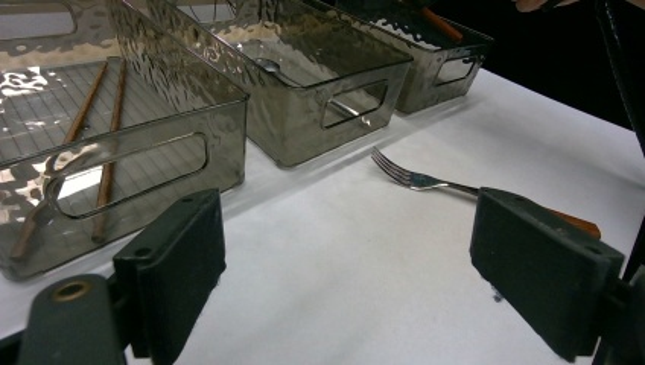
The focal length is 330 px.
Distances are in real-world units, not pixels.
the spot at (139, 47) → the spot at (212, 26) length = 5.5 inches
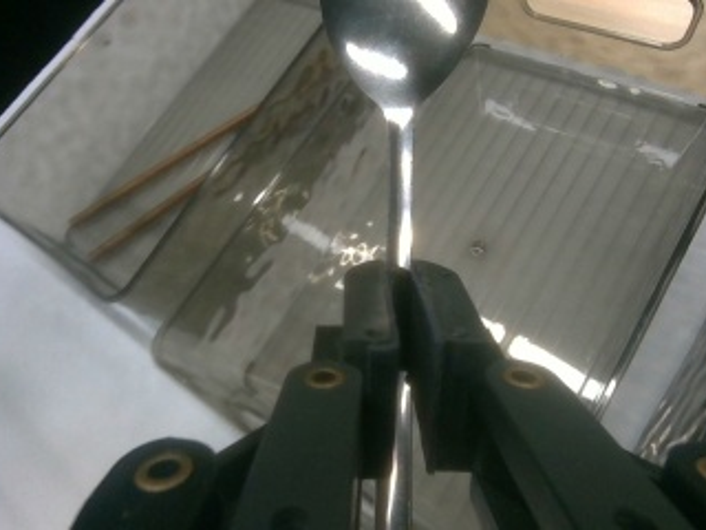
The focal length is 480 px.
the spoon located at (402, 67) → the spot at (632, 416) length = 7.9 inches
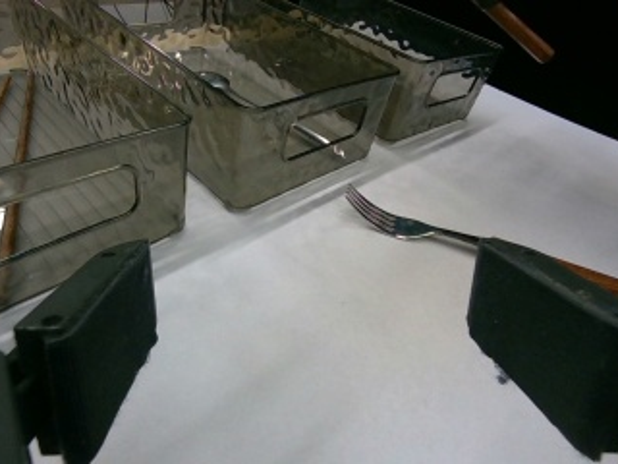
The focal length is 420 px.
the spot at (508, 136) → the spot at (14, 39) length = 19.2 inches
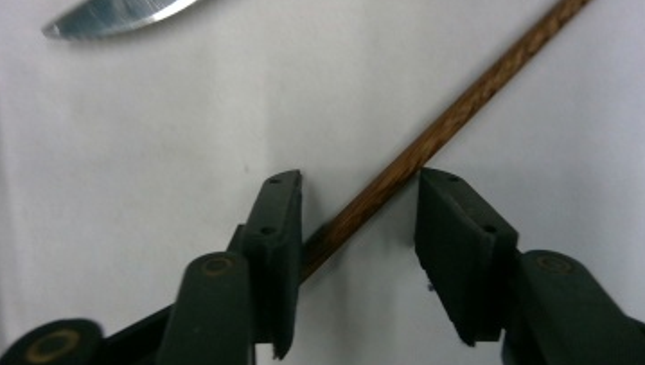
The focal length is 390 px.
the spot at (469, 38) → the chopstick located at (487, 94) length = 0.6 inches
